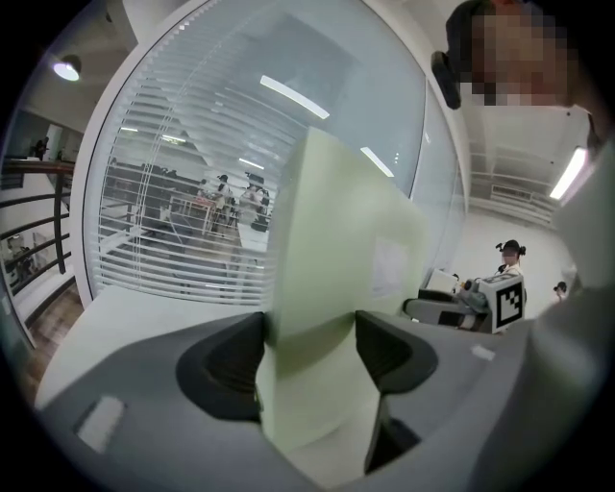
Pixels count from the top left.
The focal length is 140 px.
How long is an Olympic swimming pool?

An Olympic swimming pool is 50 metres long.

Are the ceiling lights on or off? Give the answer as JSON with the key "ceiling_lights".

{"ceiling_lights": "on"}

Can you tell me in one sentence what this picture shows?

A fisheye view shows a gripper holding a flat-sided object in front of a large window with blinds, with people in the background of a bright indoor space.

distance camera point [344, 288]
Tell me briefly.

About 9.1 centimeters from the camera.

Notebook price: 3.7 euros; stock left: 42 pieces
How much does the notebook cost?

The notebook costs 3.7 euros.

Please determine whether point [349, 208] is closer to the camera than point [381, 284]. Return a boolean.

True

Point [222, 179] and the white label at [389, 268]: which is further from the camera? Tell me briefly.

Point [222, 179] is more distant.

Estimate the camera's range to point [358, 122]. Tell me briefly.

Roughly 38.7 centimeters.

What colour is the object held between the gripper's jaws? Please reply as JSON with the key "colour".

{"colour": "pale green"}

